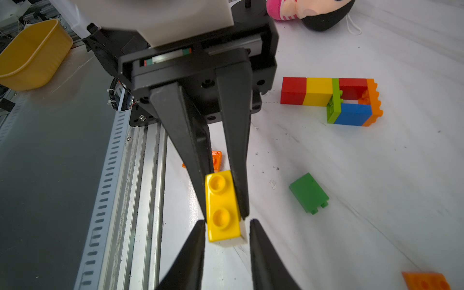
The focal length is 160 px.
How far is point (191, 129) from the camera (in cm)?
9.3
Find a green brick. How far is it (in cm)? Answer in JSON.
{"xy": [310, 194], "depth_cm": 21.4}
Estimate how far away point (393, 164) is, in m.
0.224
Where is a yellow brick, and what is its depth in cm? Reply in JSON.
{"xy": [319, 90], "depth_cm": 25.9}
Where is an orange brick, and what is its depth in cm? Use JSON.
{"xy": [419, 281], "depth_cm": 16.6}
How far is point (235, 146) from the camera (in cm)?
8.8
